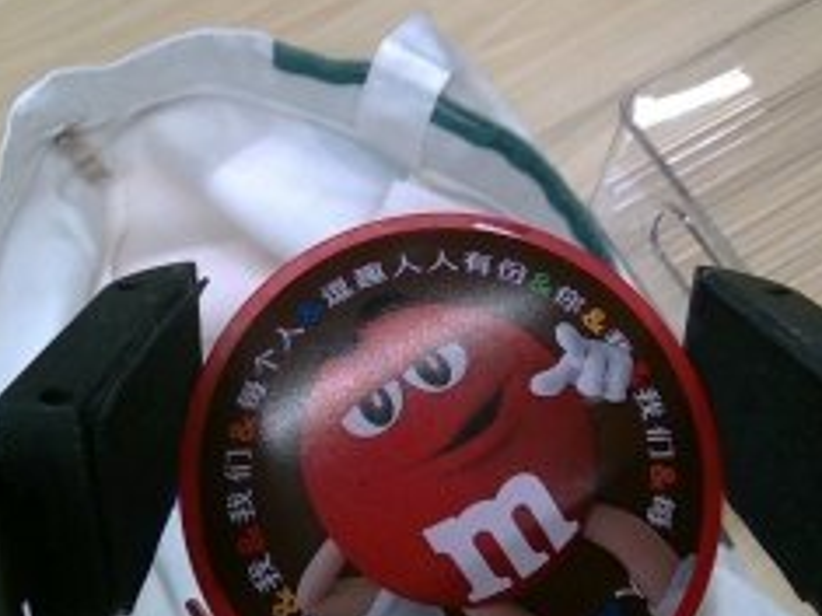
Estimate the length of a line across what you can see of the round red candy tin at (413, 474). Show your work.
Real size ≈ 5.4 cm
Opposite edges: (183, 474), (718, 474)
Apparent size = 718 - 183 = 535 px
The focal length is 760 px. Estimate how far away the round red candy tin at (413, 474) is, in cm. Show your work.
Distance = focal length * real size / apparent size = 760 * 5.4 / 535 = 7.7 cm
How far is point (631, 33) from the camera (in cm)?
33.4
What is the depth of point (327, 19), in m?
0.348
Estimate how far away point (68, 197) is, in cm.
27.0
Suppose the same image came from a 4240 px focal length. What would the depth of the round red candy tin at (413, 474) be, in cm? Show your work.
Distance = focal length * real size / apparent size = 4240 * 5.4 / 535 = 42.8 cm
